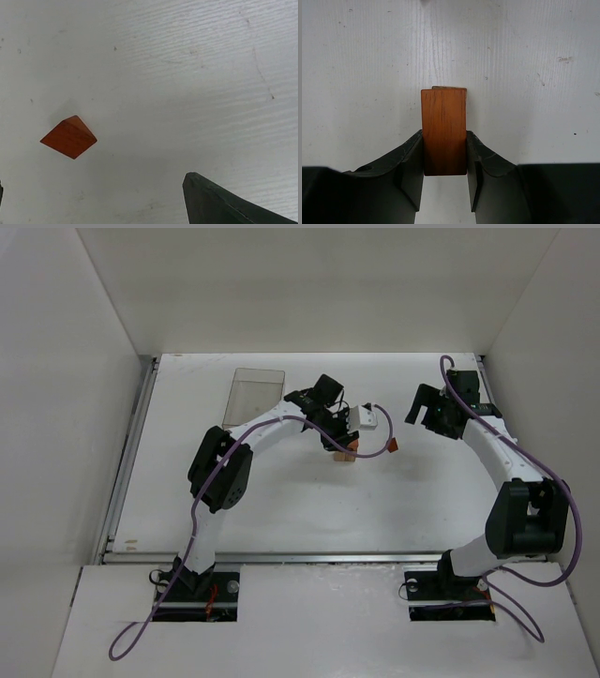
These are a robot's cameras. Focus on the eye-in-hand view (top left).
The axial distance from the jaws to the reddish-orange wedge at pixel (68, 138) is 9 centimetres.
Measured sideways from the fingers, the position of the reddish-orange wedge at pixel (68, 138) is 2 centimetres left.
